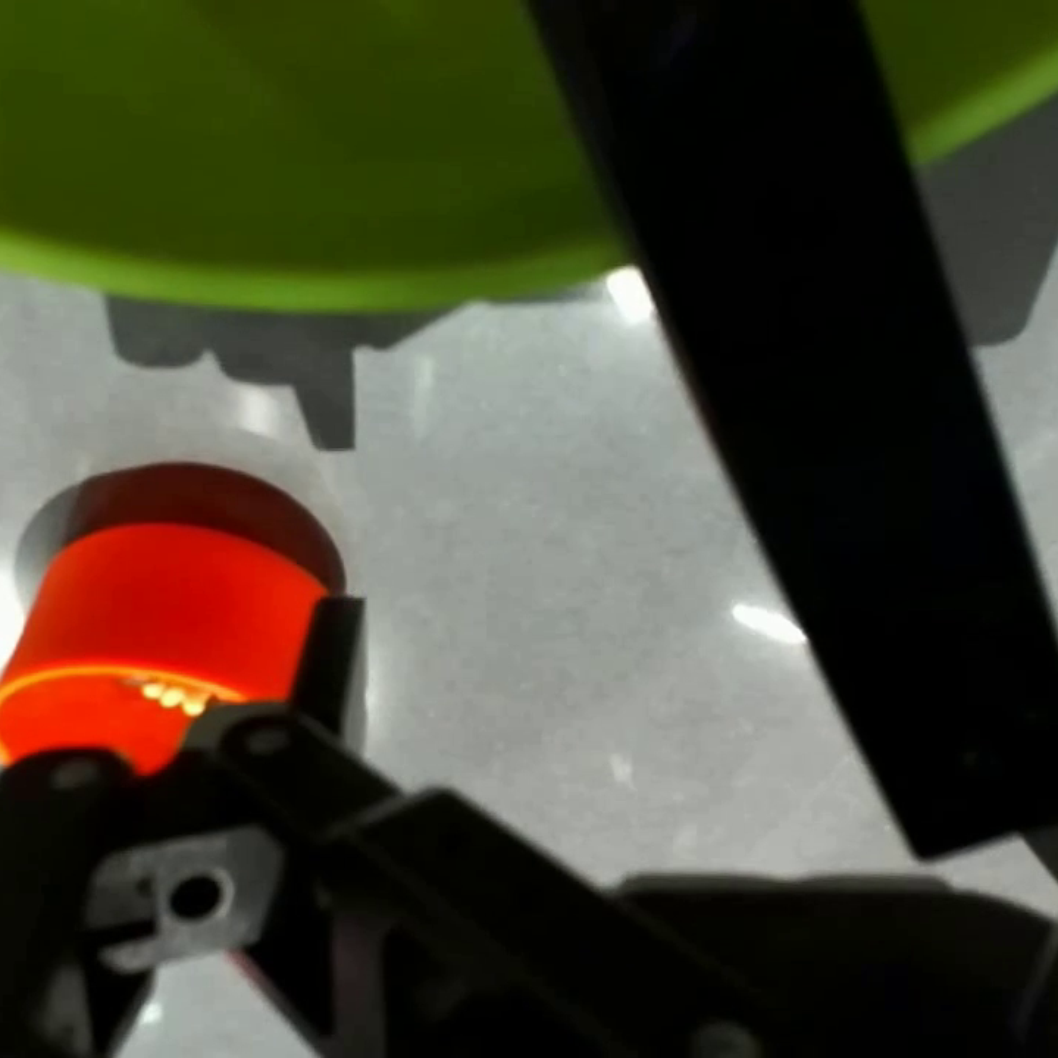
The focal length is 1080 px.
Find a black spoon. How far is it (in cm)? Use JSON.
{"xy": [844, 443], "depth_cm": 8.1}
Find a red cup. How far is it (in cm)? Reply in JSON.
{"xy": [169, 617], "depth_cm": 17.7}
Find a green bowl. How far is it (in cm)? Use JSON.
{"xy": [182, 190], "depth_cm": 9.7}
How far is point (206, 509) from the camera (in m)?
0.203
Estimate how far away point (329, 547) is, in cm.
21.5
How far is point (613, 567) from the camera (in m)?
0.225
